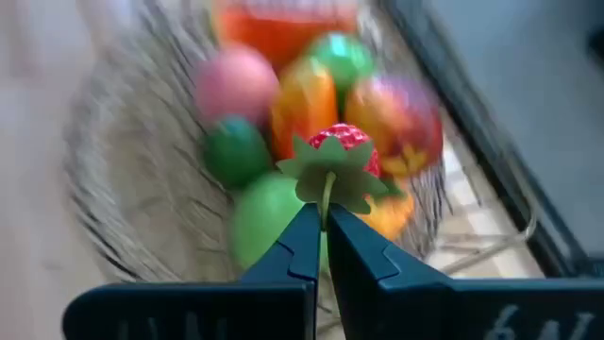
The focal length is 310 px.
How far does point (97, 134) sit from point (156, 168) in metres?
0.063

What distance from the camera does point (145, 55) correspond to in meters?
0.327

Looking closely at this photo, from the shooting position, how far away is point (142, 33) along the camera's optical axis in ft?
1.108

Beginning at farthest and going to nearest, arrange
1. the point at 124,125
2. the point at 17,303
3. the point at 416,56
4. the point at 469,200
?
the point at 416,56 > the point at 469,200 > the point at 124,125 > the point at 17,303

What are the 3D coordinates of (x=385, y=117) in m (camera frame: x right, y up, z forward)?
(0.064, 0.041, 0.234)

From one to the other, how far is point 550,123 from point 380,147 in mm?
380

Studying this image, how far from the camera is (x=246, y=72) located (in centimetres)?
25.3

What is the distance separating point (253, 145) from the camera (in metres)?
0.244

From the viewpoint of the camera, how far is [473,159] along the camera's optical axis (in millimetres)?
381

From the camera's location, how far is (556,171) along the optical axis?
414 millimetres

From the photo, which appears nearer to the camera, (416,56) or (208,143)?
(208,143)

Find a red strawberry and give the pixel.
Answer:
[345, 143]

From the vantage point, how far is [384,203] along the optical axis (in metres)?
0.257

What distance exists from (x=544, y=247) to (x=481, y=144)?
141mm

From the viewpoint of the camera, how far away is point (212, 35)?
13.89 inches

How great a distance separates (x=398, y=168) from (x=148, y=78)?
26.6 cm

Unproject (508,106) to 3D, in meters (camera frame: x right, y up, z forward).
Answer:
(0.297, 0.093, 0.436)

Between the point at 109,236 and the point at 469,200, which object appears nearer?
the point at 109,236
